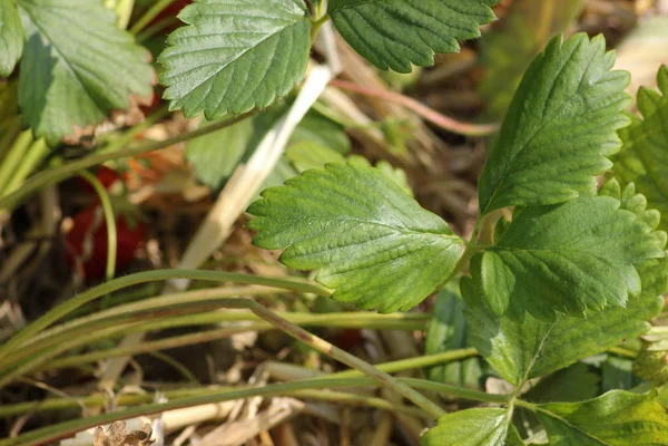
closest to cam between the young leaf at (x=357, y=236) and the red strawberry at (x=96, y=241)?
young leaf
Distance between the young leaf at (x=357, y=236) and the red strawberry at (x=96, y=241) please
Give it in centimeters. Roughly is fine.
14
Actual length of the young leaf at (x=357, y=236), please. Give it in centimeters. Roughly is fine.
5
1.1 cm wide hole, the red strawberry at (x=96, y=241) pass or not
no
